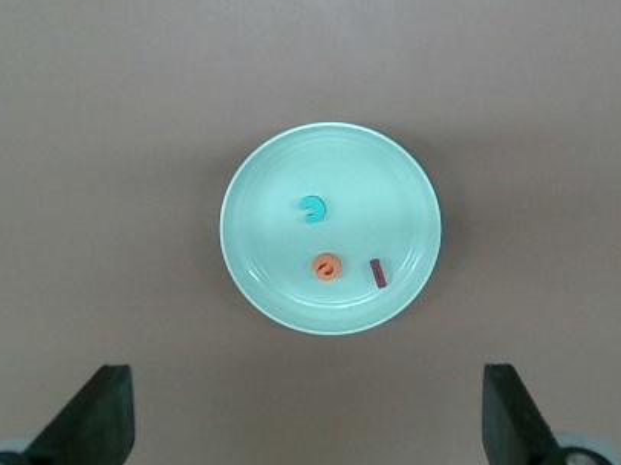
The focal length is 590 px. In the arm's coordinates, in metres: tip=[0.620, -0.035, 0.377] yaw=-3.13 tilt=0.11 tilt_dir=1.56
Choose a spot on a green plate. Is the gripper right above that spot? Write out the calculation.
Green plate: pixel (344, 169)
Where the gripper would land: (336, 141)
Error right in the picture ≈ 0.007 m
Error up in the picture ≈ -0.027 m
Picture right, in the arm's axes = (cos(yaw), sin(yaw)) = (cos(-3.13), sin(-3.13)) = (-1.000, -0.012)
Picture up, in the arm's axes = (-sin(yaw), cos(yaw)) = (0.012, -1.000)
Move = error right × picture right + error up × picture up = 0.007 × (-1.000, -0.012) + (-0.027) × (0.012, -1.000) = (-0.007, 0.027) m
New position = tip + move = (0.620, -0.035) + (-0.007, 0.027) = (0.613, -0.008) m
Length of the move = √((-0.007)² + 0.027²) = 0.028 m
Lined up (within 0.02 m)? 0.028 ≥ 0.02, so no
